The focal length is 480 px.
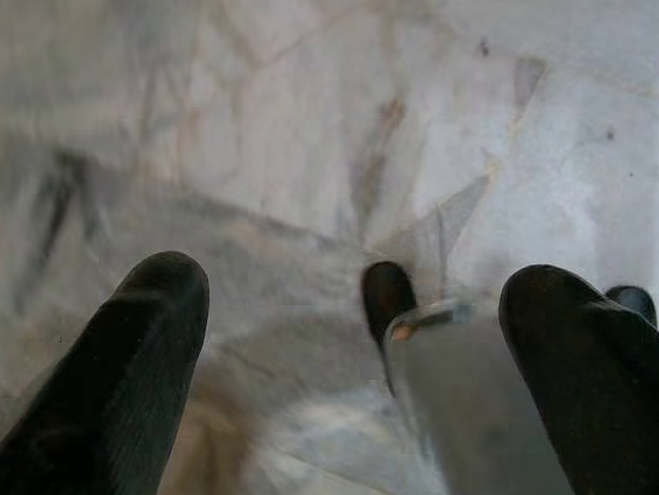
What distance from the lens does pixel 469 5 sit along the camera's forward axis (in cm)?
62.1

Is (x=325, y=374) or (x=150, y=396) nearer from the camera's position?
(x=150, y=396)

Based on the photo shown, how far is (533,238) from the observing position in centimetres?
61.8

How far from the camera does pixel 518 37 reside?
61.3 cm

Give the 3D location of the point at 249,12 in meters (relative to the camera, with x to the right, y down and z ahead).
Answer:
(-0.114, -0.334, 0.674)

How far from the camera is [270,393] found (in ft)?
2.24

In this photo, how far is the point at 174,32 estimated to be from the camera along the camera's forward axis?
0.70m

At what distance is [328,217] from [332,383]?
232 millimetres

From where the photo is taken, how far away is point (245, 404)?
690 millimetres

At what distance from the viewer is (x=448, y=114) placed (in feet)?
2.06

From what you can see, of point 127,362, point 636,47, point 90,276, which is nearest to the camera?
point 127,362

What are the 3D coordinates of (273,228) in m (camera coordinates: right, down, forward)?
(-0.080, -0.026, 0.673)

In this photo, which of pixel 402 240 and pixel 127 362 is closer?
pixel 127 362

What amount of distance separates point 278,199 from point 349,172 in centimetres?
10.7

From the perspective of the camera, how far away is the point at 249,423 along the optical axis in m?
0.69

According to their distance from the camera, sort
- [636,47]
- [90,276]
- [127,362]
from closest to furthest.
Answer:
[127,362], [636,47], [90,276]

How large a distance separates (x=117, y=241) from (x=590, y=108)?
26.99 inches

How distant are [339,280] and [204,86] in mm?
341

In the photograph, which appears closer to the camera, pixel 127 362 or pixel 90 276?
pixel 127 362

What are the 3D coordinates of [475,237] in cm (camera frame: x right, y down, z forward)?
(19.2, -1.4, 62.7)

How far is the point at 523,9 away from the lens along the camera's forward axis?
24.11 inches

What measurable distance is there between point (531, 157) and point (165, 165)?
51.0 cm
